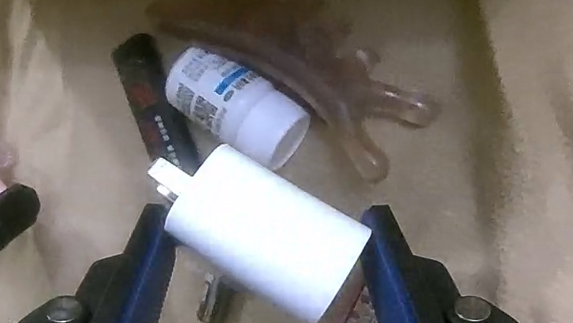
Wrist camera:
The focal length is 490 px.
1. Going from the top of the image toward the bottom, which do you get to later: the white charger plug or the white bottle @ (x=234, y=100)?
the white charger plug
2. If this photo were converted to a disparity image with closer points shown lighter, which would be darker, the white bottle @ (x=234, y=100) or the white charger plug?
the white bottle
3. In an upside-down mirrored copy of this picture, flipped only top to bottom, which half holds the black tube: left or right?
left
4. Which side of the image, right or left, is farther from the black tube?
right
5. Under the rule 'ignore the black tube unless it is the nearer of it and the white charger plug to the lens', is the black tube ignored?
yes
